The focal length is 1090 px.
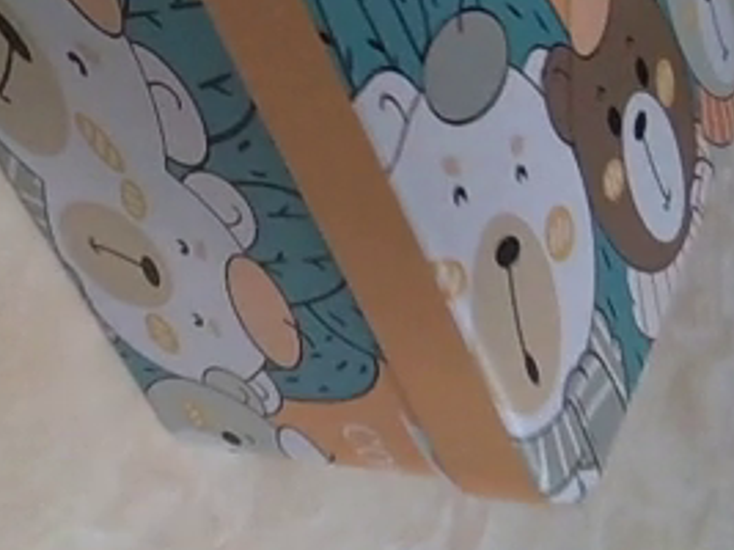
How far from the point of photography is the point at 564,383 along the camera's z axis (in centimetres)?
15.6

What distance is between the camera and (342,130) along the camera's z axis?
12.3 centimetres

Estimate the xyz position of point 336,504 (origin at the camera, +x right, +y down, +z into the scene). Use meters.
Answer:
(-0.007, 0.048, 0.234)

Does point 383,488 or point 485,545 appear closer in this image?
point 383,488

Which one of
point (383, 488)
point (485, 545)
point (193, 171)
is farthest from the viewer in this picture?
point (485, 545)

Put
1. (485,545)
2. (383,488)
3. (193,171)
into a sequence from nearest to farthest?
1. (193,171)
2. (383,488)
3. (485,545)

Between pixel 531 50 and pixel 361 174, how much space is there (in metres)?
0.04

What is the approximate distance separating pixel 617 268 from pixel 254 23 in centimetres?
7.8

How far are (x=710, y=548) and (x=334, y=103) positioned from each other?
1.087 feet

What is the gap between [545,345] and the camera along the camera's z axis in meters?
0.15

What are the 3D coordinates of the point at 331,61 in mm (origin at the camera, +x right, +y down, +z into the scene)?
(-4, -23, 117)

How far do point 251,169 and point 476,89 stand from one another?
0.03m

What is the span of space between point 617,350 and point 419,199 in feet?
0.18

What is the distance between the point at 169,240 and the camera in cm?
15.5

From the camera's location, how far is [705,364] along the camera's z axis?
16.14 inches

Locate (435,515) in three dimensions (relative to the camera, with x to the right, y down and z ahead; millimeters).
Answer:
(15, 56, 264)

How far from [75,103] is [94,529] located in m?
0.07

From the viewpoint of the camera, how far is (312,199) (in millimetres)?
134

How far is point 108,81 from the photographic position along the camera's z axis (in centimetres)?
13.8

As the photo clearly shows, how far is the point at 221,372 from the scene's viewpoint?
17.1 centimetres

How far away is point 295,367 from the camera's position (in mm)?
160
